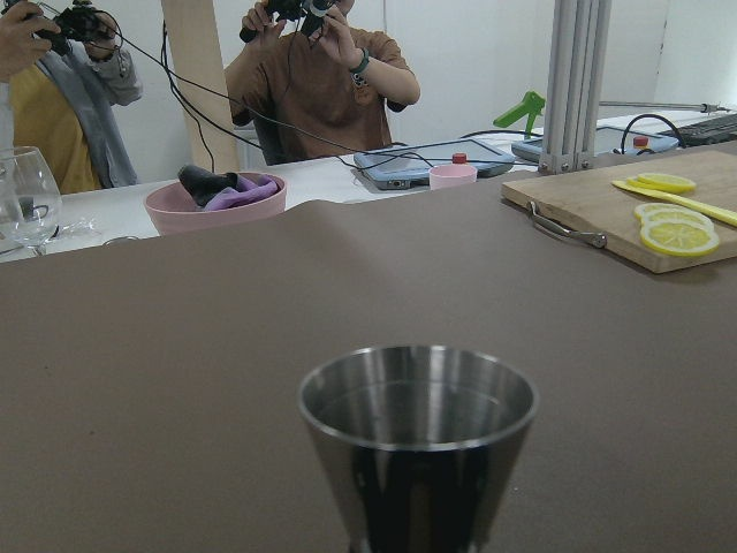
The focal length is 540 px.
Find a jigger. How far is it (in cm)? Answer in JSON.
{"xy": [418, 426], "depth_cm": 13.3}
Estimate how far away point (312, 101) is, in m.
1.510
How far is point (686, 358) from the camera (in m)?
0.331
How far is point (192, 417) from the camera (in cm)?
30.7
